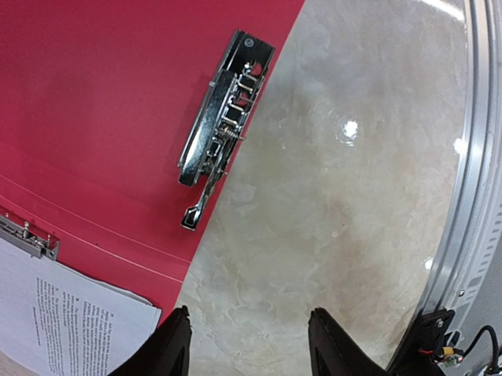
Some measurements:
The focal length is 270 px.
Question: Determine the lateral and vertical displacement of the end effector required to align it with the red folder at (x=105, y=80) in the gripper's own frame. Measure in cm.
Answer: 9.7cm to the left, then 8.6cm up

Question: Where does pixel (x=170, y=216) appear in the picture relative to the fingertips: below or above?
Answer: above

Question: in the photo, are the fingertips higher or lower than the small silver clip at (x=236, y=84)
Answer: lower

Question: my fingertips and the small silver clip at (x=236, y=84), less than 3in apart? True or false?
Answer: false

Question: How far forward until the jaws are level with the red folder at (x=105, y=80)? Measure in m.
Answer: 0.106m

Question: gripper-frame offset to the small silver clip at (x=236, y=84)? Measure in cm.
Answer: 0.8cm to the left, then 7.7cm up, then 10.0cm forward

